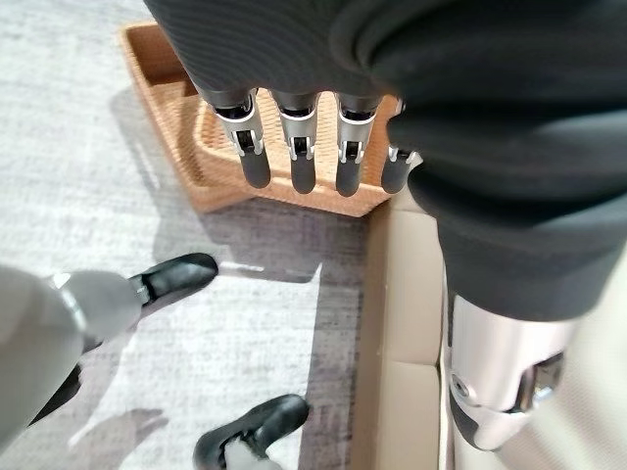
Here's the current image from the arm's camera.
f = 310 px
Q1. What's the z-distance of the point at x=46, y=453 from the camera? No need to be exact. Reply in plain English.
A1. Its depth is about 438mm.

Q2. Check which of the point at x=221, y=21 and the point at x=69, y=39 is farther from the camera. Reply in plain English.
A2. The point at x=69, y=39 is deeper.

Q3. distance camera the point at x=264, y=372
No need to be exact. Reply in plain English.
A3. 543mm, roughly.

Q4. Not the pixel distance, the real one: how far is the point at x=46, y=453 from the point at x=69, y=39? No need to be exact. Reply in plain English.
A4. Approximately 689mm.

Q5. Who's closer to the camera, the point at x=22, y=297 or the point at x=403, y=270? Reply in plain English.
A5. The point at x=22, y=297 is the nearer one.

